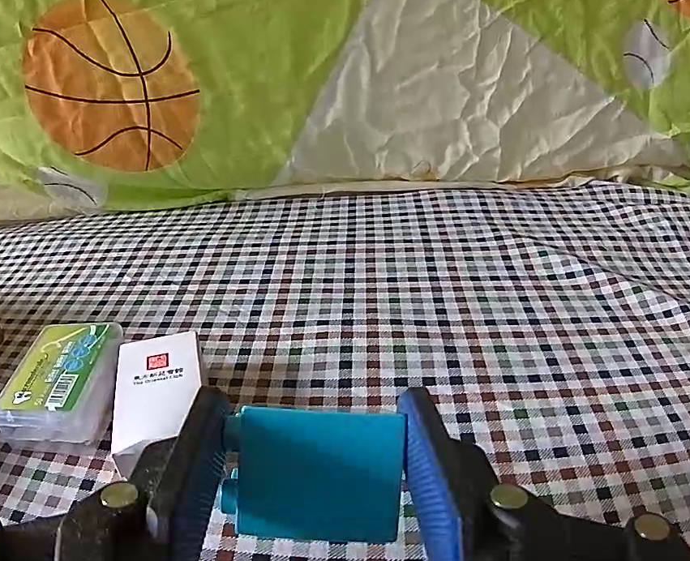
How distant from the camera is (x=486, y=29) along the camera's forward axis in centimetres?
36.2

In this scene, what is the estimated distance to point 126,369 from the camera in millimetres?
214

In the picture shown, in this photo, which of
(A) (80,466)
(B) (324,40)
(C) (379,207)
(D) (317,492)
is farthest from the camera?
(C) (379,207)

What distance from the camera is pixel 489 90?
0.389m

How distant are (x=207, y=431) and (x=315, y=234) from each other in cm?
28.9

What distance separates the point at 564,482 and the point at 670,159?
0.401 m

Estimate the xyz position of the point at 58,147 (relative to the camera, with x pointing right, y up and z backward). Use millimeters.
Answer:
(-247, 116, -370)

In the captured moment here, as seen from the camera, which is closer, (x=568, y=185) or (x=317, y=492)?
(x=317, y=492)

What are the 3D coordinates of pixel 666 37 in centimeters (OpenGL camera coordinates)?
(31.6, 23.0, -36.5)

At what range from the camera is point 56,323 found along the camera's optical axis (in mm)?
291

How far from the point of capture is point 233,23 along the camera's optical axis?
34.1 cm

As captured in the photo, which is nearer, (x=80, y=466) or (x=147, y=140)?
(x=80, y=466)

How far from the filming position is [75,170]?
38.9cm

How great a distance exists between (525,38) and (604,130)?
11.9 cm

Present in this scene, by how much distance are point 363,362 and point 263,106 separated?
23.3cm

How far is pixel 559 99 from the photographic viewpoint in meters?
0.395

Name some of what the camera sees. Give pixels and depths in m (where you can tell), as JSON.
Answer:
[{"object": "checkered cloth", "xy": [589, 330], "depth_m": 0.266}, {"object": "green-labelled clear case", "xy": [62, 387]}, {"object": "blue brick", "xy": [321, 476], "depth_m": 0.108}, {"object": "white box", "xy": [155, 391], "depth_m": 0.201}]

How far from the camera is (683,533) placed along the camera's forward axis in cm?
14.8
